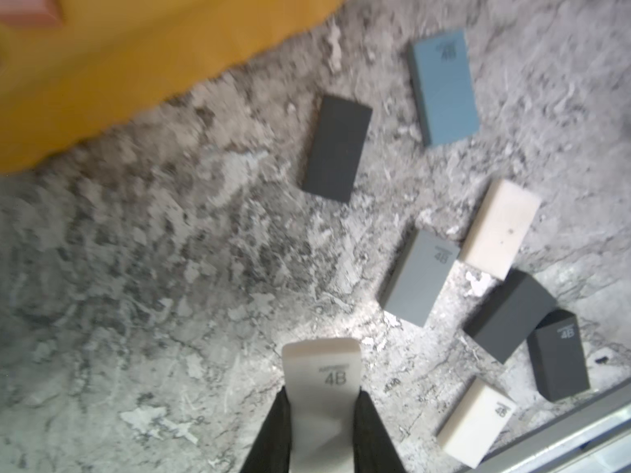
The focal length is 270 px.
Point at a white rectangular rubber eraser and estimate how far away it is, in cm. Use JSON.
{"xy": [476, 423], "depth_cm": 15.4}
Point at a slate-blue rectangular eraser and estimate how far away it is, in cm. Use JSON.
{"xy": [438, 62], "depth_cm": 12.7}
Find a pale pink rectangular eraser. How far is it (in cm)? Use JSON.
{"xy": [49, 16], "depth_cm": 11.6}
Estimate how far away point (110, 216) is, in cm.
13.8
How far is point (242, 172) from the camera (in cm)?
13.8
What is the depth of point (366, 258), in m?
0.148
